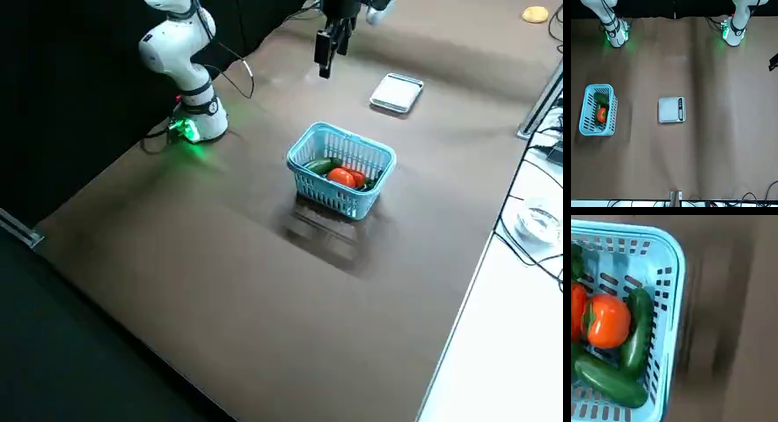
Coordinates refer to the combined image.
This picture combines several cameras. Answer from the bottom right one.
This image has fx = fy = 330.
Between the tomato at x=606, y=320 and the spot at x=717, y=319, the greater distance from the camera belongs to the spot at x=717, y=319.
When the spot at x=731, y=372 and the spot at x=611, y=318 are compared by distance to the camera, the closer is the spot at x=611, y=318.
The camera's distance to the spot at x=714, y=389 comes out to 59.9 centimetres.
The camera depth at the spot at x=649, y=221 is 54.9 centimetres.
